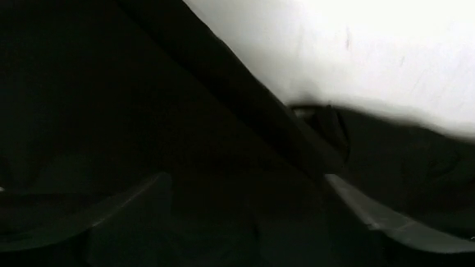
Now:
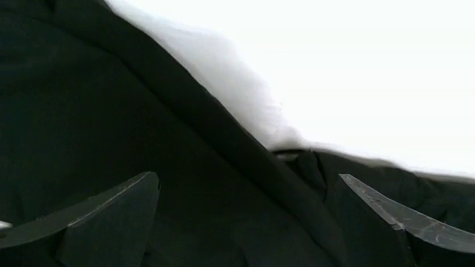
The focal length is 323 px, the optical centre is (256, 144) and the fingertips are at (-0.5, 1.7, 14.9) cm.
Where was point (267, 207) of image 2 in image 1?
[281, 169]
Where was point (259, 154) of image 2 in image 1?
[277, 112]
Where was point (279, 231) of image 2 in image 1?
[293, 196]
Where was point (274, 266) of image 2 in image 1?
[287, 234]
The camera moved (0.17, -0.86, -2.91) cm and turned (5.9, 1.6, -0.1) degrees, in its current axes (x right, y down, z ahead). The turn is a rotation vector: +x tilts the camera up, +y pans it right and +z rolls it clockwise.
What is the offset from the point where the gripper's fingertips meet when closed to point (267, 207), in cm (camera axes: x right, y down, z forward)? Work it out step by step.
In image 1: (281, 169)
Lens distortion: small
With the camera's turn undone = (281, 169) rotated by (-5.9, -1.6, 0.1) degrees = (272, 203)
Parallax in x = 272 - 267 = 5 px, too small to triangulate
Depth by eye ≈ 22.7 cm
Right of the camera = (x - centre x) × depth / focal length = (267 - 256) × 22.7 / 323 = 0.8 cm
Down from the camera = (y - centre y) × depth / focal length = (207 - 144) × 22.7 / 323 = 4.4 cm
From the fingertips = (right, down, depth) - fingertips = (0.8, 4.4, 22.7) - (-0.5, 1.7, 14.9) = (1.3, 2.7, 7.8) cm
Would the fingertips close on that exact spot? no
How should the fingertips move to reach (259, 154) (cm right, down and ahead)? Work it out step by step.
In image 1: (277, 112)
Lens distortion: small
With the camera's turn undone = (277, 112) rotated by (-5.9, -1.6, 0.1) degrees = (268, 145)
Parallax in x = 268 - 259 = 9 px, too small to triangulate
Depth by eye ≈ 21.5 cm
Right of the camera = (x - centre x) × depth / focal length = (259 - 256) × 21.5 / 323 = 0.2 cm
Down from the camera = (y - centre y) × depth / focal length = (154 - 144) × 21.5 / 323 = 0.7 cm
From the fingertips = (right, down, depth) - fingertips = (0.2, 0.7, 21.5) - (-0.5, 1.7, 14.9) = (0.7, -1.0, 6.6) cm
Would the fingertips close on that exact spot? no
